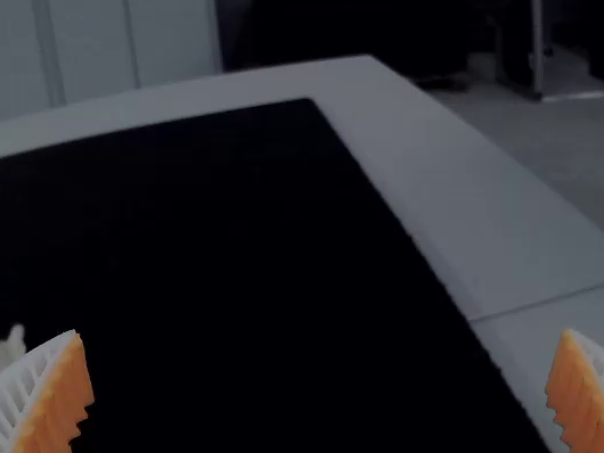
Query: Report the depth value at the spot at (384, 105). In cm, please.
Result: Close to 88.2 centimetres.
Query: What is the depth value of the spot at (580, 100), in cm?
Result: Roughly 318.6 centimetres.
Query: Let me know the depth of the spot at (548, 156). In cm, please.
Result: It's about 252.2 centimetres away.
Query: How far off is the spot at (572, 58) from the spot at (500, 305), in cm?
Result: My estimate is 415.8 centimetres.
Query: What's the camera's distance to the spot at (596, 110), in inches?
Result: Roughly 119.7 inches from the viewpoint.
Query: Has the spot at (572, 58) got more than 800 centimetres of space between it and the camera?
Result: Nope
